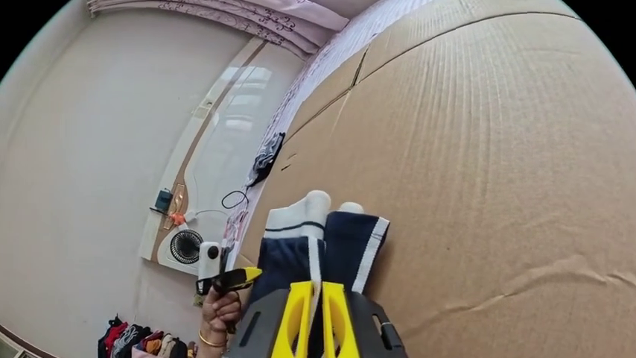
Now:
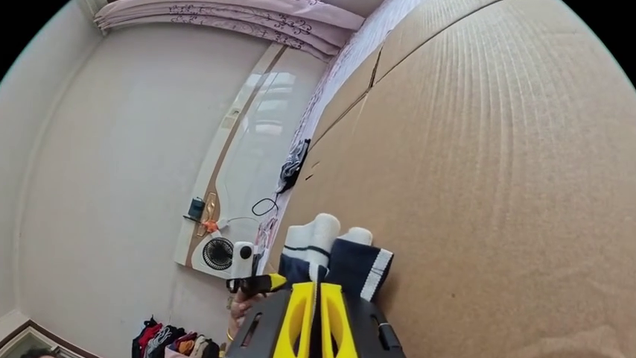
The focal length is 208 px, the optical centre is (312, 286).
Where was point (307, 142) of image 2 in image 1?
[282, 135]
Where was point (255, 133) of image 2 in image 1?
[225, 128]
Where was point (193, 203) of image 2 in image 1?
[160, 195]
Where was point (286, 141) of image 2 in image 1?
[257, 136]
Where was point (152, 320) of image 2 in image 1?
[117, 319]
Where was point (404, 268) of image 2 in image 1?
[398, 233]
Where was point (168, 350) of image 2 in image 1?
[135, 350]
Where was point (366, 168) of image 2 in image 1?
[352, 154]
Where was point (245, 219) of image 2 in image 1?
[214, 212]
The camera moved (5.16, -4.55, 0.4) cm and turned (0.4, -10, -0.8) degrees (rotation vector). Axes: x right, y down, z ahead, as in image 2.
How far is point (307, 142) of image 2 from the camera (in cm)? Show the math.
Same point in image 1: (282, 135)
Lens distortion: too large to triangulate
Depth by eye ≈ 124.9 cm
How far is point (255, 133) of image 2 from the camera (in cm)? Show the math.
Same point in image 1: (225, 128)
Lens distortion: too large to triangulate
Depth by eye ≈ 181.0 cm
